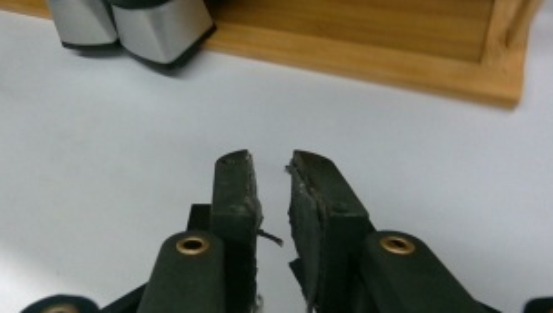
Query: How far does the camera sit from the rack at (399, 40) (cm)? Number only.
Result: 24.9
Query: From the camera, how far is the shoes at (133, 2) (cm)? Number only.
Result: 21.3
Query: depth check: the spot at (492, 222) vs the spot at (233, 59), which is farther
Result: spot at (233, 59)
